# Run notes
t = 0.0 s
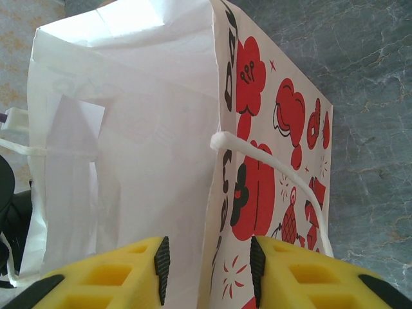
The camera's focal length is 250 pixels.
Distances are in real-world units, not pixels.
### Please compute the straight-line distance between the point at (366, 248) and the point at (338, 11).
10.5in

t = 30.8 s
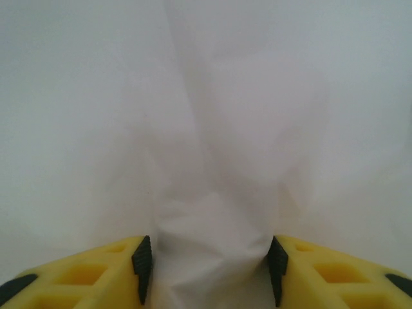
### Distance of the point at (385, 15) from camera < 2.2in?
no

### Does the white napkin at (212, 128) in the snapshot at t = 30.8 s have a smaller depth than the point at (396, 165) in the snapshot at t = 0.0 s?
yes

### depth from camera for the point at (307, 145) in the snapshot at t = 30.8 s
3.7in

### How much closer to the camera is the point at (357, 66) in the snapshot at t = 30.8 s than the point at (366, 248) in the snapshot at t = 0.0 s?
6.4in

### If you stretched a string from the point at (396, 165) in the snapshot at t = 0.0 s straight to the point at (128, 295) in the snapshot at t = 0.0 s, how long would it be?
11.3in

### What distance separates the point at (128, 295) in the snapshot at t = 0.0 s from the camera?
2.2in

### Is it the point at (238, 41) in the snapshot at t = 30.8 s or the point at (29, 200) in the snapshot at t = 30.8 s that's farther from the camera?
the point at (238, 41) in the snapshot at t = 30.8 s

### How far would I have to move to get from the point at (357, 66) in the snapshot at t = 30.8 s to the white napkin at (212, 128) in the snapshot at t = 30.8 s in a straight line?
2.6in

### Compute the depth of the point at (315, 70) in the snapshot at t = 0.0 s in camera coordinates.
11.9in

